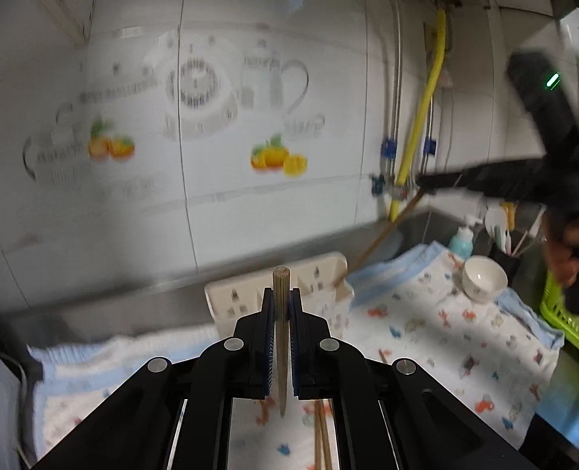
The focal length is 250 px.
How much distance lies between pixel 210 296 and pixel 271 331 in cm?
22.1

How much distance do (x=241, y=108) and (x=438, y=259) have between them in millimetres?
548

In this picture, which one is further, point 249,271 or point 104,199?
point 249,271

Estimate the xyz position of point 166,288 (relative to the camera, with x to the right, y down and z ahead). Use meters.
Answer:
(-0.179, 0.078, 0.326)

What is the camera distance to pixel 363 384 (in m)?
0.06

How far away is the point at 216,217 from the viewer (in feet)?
1.17

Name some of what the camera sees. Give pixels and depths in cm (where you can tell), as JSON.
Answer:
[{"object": "wooden chopstick", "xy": [281, 335]}, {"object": "cream utensil holder", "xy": [321, 273], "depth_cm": 36.1}, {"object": "white bowl", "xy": [482, 279], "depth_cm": 47.5}, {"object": "green basket", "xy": [571, 327]}, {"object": "blue bottle", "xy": [462, 240], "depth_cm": 52.1}]

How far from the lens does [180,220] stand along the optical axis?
0.33 m

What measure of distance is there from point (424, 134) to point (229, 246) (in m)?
0.49

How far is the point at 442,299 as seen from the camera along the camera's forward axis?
18.12 inches

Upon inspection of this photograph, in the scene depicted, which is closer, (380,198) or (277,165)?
(277,165)

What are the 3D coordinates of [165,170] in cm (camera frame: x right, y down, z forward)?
(-16.1, -8.4, 28.9)

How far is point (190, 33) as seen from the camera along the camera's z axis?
220 mm

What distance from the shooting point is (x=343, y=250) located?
496 millimetres

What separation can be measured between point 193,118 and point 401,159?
44.7cm

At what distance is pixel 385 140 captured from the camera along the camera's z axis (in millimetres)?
447

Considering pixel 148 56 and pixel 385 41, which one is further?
pixel 385 41

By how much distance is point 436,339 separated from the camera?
0.37 metres
